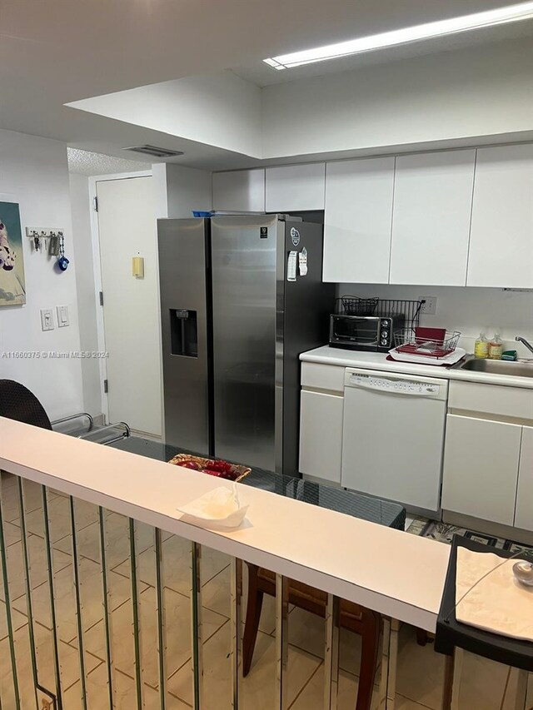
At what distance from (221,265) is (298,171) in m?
0.84

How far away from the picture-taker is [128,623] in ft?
6.93

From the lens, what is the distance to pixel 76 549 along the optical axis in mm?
1213

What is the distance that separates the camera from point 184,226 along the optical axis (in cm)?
343

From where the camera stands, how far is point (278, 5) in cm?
123

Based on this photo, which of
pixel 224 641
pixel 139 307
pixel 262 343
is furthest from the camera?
pixel 139 307

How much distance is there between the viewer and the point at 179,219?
136 inches

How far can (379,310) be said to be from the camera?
3.63 meters

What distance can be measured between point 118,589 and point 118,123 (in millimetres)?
2142

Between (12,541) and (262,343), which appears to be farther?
(262,343)

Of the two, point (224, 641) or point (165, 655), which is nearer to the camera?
point (165, 655)

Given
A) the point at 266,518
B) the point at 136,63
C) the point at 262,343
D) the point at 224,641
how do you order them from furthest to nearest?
1. the point at 262,343
2. the point at 224,641
3. the point at 136,63
4. the point at 266,518

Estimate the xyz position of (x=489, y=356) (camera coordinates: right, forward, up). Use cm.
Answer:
(138, 318, -1)

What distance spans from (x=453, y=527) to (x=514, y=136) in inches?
86.2

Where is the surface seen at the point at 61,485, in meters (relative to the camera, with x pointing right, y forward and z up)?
(-0.49, 1.22, -0.31)

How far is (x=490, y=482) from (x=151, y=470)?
7.20 feet

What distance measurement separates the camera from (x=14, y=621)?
217cm

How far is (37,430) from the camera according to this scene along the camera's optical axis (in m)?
1.56

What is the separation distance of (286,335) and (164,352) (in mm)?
964

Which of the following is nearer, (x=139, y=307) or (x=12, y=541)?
(x=12, y=541)

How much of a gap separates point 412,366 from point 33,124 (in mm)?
2355

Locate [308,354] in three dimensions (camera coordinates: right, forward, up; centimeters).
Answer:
(27, 336, 1)

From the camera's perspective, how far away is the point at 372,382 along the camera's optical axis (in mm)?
3078
